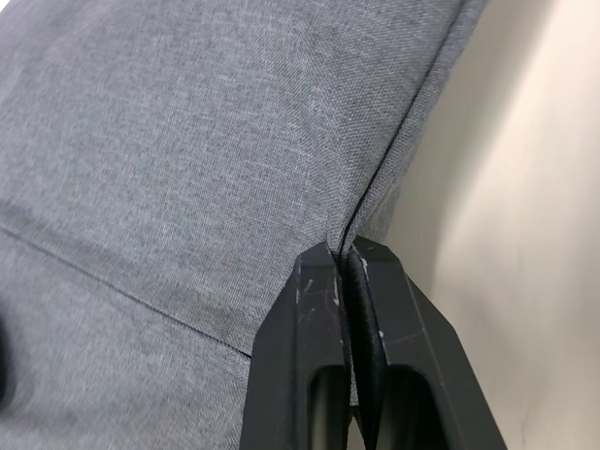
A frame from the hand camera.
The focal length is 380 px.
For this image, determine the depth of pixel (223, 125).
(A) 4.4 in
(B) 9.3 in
(A)
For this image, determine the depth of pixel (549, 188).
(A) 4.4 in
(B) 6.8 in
(A)
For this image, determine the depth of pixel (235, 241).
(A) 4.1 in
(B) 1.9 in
(A)
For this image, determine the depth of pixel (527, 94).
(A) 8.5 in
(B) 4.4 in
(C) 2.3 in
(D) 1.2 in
(B)
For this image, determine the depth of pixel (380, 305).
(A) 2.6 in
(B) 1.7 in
(A)
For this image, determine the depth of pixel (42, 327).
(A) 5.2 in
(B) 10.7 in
(A)
